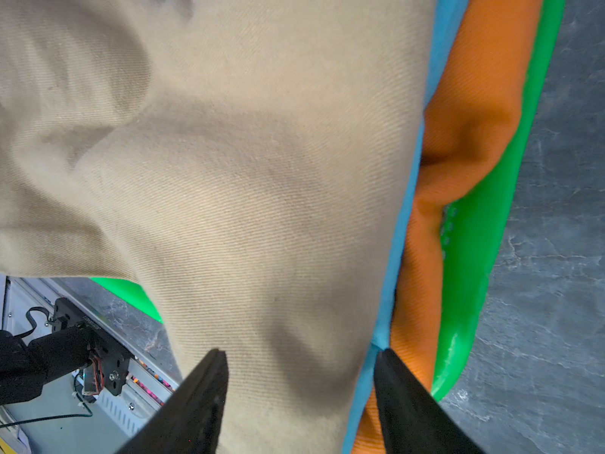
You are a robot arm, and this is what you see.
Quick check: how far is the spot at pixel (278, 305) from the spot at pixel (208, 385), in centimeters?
It's about 3.7 cm.

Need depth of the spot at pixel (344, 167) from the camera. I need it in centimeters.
9.8 cm from the camera.

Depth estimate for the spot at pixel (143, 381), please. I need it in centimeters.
It's about 35.9 cm away.

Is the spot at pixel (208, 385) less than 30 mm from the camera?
no

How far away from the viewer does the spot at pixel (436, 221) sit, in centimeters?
Close to 11.9 cm.

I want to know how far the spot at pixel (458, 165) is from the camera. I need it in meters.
It's 0.113 m away.

